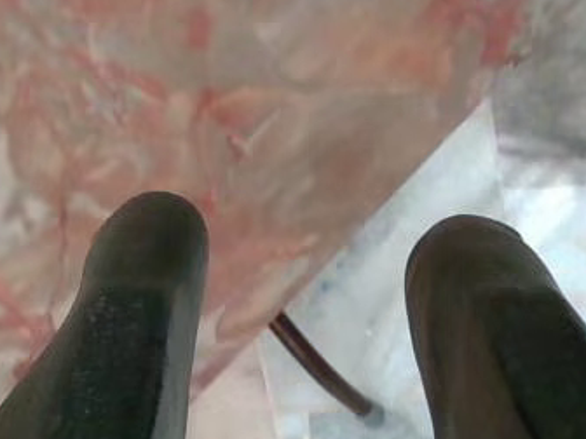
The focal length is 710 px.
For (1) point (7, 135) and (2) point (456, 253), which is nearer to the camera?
(2) point (456, 253)

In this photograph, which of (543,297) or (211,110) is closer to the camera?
(543,297)

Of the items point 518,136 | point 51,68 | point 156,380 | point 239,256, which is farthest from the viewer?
point 518,136

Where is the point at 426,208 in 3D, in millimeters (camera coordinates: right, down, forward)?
(150, -12, 812)

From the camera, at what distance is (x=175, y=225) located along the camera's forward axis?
0.10 m

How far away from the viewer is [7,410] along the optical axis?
62 mm

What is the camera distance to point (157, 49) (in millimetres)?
365

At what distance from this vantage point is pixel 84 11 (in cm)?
32.8

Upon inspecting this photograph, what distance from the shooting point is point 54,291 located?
0.43 m

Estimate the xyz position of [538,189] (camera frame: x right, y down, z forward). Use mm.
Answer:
(261, -32, 767)

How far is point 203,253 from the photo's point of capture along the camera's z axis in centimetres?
10.0

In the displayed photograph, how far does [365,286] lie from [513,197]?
0.624 feet

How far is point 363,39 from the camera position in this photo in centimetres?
45.2

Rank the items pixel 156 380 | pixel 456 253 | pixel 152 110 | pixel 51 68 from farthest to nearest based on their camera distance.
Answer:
pixel 152 110
pixel 51 68
pixel 456 253
pixel 156 380

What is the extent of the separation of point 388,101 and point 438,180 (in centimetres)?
32.6

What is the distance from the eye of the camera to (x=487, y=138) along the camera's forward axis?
807mm

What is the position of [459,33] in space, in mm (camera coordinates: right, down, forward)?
(118, -132, 508)

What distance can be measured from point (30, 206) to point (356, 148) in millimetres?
242

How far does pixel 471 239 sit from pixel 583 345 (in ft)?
0.09

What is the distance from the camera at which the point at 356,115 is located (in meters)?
0.50

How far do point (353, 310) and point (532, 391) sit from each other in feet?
2.47

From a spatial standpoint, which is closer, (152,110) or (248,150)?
(152,110)
